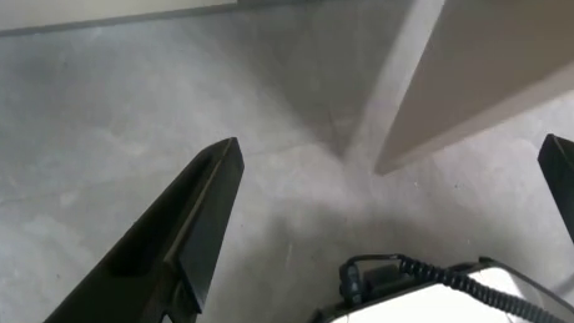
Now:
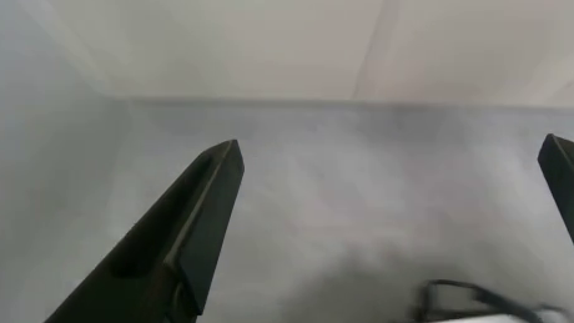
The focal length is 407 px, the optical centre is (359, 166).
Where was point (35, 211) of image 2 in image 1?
out of view
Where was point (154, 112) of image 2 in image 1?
out of view
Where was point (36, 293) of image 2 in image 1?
out of view
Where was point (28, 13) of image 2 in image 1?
out of view
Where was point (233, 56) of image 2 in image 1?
out of view
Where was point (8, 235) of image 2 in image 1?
out of view
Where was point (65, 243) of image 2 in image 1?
out of view
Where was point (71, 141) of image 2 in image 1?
out of view
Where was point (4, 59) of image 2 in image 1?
out of view
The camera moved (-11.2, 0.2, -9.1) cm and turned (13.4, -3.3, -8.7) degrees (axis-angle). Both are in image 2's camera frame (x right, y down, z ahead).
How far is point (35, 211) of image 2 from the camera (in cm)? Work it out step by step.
Match in image 1: out of view, so can't triangulate
Estimated depth: about 49.6 cm
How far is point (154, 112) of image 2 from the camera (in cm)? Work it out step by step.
Match in image 1: out of view, so can't triangulate
Estimated depth: about 78.9 cm
